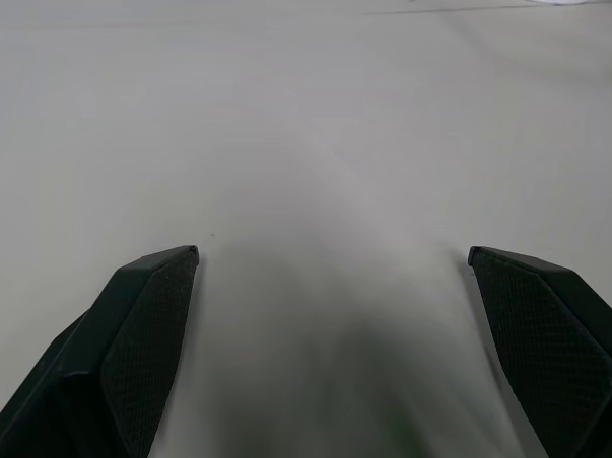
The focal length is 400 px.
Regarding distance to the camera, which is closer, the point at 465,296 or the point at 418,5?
the point at 465,296

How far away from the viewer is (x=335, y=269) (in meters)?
0.109

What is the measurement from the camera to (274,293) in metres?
0.103

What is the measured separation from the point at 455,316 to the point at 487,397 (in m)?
0.020

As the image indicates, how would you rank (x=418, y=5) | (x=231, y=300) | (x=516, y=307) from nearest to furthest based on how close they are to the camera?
(x=516, y=307), (x=231, y=300), (x=418, y=5)

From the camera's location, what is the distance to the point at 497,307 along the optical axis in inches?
3.34

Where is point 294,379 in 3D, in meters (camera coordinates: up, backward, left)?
(-0.033, -0.089, 0.002)

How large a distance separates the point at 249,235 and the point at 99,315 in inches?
2.20

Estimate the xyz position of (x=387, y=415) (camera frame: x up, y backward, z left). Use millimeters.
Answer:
(-40, -85, -17)

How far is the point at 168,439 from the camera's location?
0.079 metres

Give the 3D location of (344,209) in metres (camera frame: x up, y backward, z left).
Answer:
(0.006, -0.124, -0.012)

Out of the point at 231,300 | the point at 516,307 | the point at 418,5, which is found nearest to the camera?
the point at 516,307

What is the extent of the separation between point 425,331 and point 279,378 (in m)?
0.037

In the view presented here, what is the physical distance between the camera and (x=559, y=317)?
6.7 cm

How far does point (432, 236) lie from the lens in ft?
0.384

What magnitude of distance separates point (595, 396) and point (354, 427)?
0.143 feet

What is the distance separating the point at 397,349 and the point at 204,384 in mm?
45

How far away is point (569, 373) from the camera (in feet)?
0.205

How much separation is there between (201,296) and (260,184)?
0.045 metres

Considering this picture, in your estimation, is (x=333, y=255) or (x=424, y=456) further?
(x=333, y=255)

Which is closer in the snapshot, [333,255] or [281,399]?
[281,399]

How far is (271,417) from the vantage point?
0.083 m

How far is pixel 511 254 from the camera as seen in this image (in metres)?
0.090
